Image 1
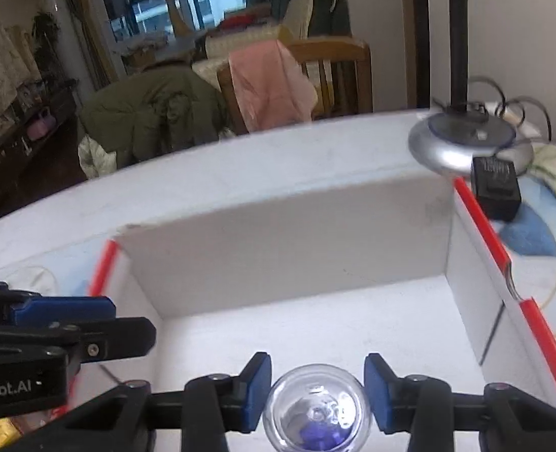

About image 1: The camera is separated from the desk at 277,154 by 55.4 cm.
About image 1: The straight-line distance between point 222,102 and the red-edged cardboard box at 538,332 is 116.4 cm.
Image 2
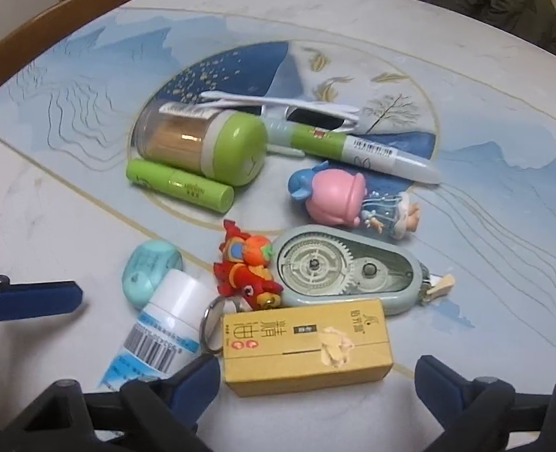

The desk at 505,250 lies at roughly 20.3 cm from the camera.
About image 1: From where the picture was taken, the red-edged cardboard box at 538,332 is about 15.2 cm away.
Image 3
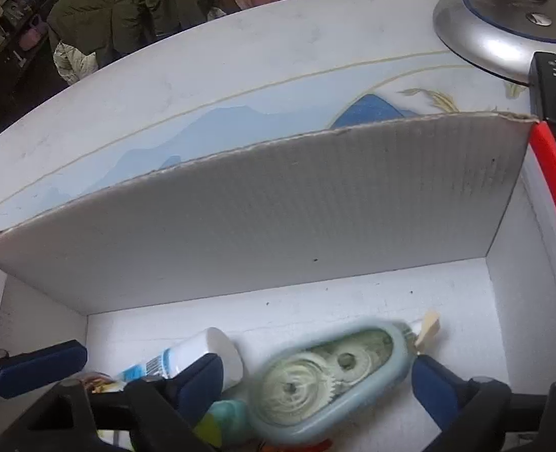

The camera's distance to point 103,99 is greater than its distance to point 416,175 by 27.5 cm.
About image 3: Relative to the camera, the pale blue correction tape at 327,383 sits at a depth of 13.2 cm.
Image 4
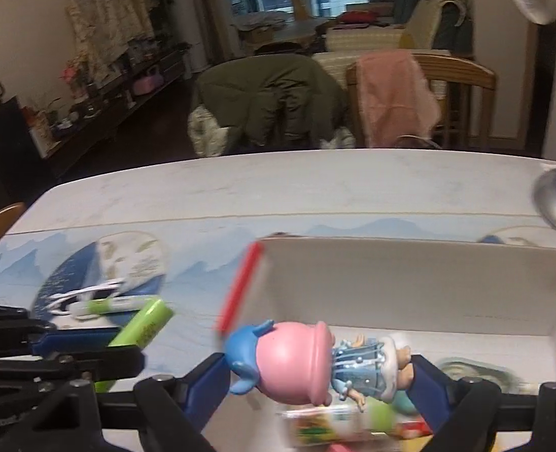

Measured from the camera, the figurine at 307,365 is 11.8 cm away.
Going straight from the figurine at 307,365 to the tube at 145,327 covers 10.7 cm.
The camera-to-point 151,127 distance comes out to 342.1 cm.
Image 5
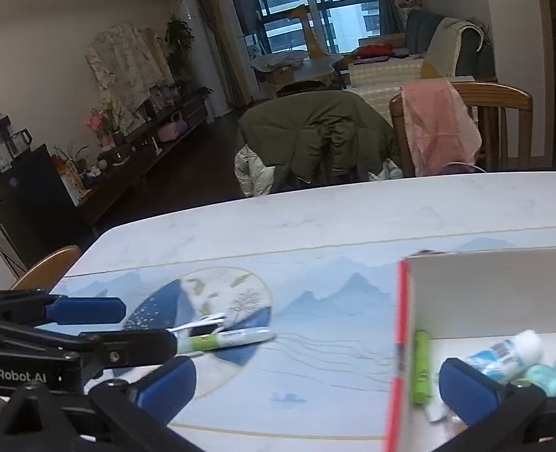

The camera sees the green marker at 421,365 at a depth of 31.0 cm.
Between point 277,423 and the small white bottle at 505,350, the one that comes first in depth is the small white bottle at 505,350.
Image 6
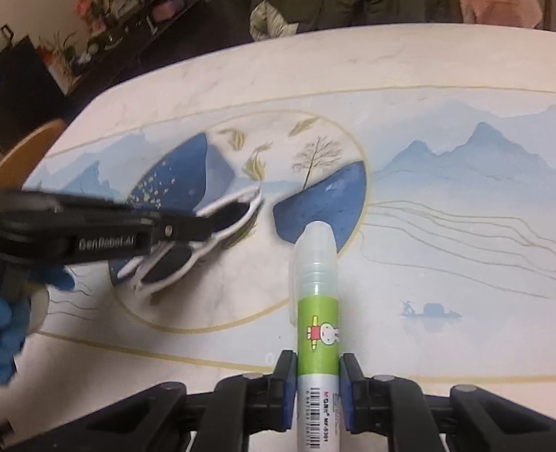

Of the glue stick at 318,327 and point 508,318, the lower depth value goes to the glue stick at 318,327.
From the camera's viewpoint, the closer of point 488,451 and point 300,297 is point 488,451.
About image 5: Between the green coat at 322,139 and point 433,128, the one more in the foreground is point 433,128.
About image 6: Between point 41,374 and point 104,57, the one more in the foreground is point 41,374.
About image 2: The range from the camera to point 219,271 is 19.6 cm.
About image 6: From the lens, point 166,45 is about 320.5 cm away.
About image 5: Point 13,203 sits 203.5 cm from the camera.
